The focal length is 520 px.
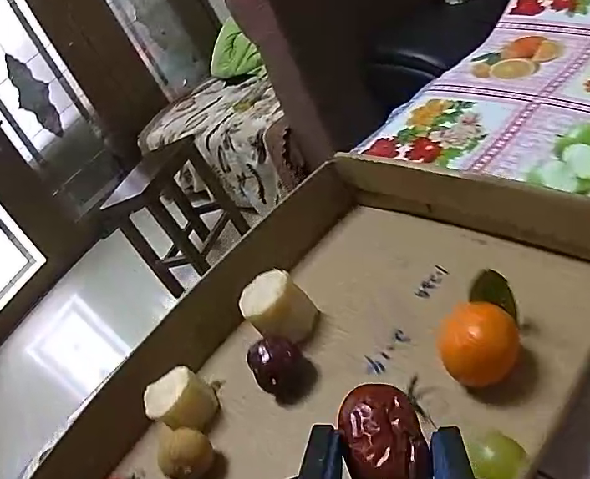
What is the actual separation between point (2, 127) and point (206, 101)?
1255 millimetres

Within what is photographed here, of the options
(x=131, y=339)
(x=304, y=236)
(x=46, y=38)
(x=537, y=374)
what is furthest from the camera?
(x=46, y=38)

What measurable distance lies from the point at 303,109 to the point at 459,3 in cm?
57.1

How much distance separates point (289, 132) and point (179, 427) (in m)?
1.401

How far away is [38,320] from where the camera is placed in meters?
2.668

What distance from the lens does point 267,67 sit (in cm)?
140.4

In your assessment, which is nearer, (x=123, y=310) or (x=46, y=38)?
(x=123, y=310)

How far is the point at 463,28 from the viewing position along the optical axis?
1.270 m

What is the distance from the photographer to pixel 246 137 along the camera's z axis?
69.53 inches

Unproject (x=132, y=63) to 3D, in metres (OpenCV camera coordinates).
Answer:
(-1.028, -1.102, 2.959)

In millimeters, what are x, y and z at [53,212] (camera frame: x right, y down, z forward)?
(-1466, -200, 2869)

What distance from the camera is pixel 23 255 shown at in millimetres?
2815

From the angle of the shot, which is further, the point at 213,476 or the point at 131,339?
the point at 131,339

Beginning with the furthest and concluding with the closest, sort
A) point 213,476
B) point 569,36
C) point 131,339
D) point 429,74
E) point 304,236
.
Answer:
point 131,339 → point 429,74 → point 569,36 → point 304,236 → point 213,476

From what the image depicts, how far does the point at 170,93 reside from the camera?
3165mm

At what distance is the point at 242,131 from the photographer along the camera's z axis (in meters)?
1.796

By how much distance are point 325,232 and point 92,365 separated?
1.942 m

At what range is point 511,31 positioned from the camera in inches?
17.67

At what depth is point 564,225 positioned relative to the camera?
223 mm

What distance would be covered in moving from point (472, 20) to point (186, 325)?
4.317 feet

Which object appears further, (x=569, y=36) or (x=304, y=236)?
(x=569, y=36)

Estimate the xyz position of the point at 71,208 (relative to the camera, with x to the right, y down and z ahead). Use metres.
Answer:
(-1.369, -0.222, 2.938)

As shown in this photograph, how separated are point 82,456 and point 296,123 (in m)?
1.350
